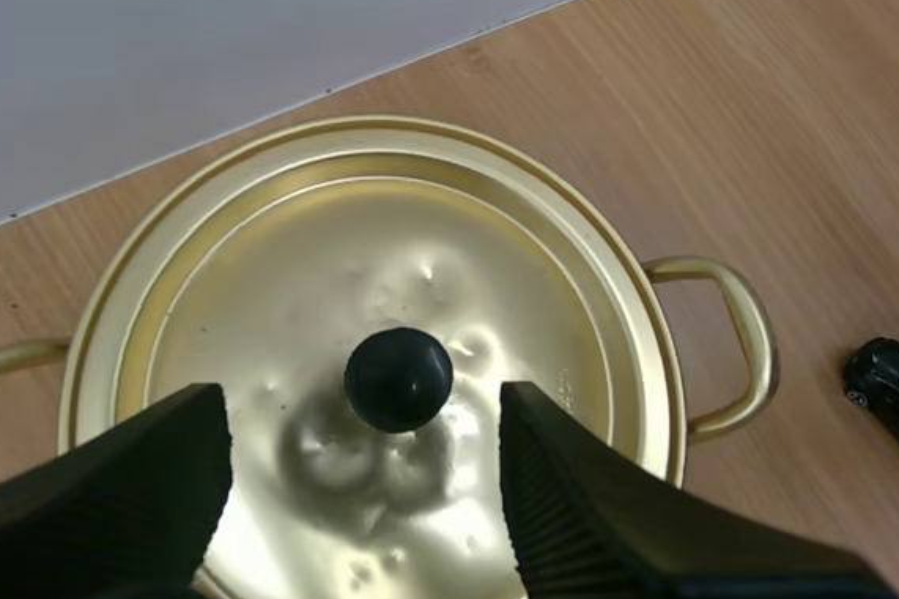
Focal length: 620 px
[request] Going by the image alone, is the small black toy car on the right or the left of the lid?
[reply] right
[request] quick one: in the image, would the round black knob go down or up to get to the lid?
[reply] up
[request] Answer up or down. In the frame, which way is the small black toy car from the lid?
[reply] down
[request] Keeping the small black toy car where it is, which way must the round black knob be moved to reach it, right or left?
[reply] right
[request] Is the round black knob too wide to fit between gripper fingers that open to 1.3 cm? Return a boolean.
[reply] true
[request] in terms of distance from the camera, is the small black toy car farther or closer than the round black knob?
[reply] farther
